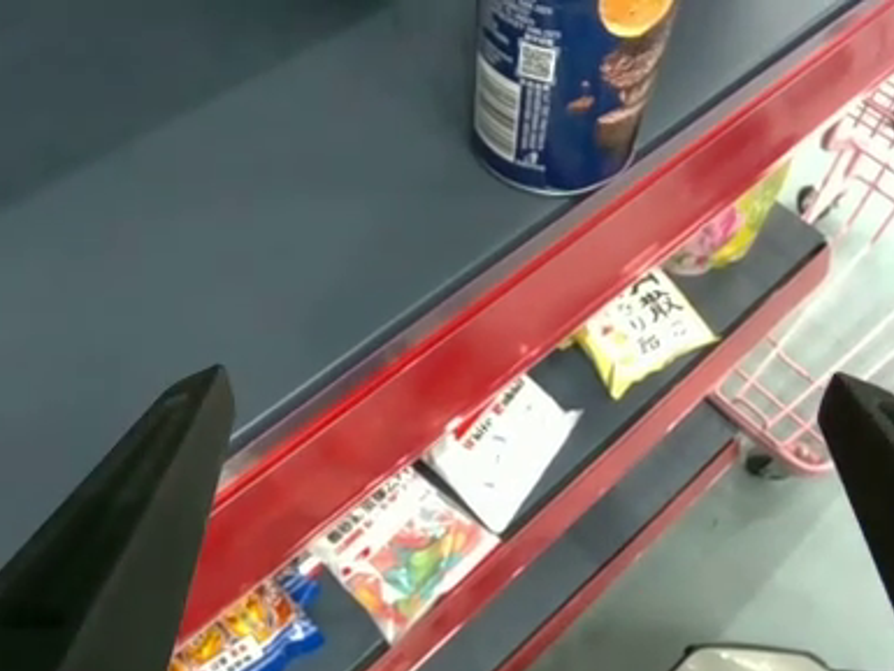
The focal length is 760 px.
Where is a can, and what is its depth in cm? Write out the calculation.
Position in the image: (565, 49)
Opposite edges: (474, 97), (649, 97)
Size in the image = 649 - 474 = 175 px
Actual size ~ 6.0 cm
Distance = focal length * actual size / size in the image = 760 * 6.0 / 175 = 26.1 cm
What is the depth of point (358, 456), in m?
0.254
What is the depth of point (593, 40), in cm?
23.7
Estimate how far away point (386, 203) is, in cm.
27.9
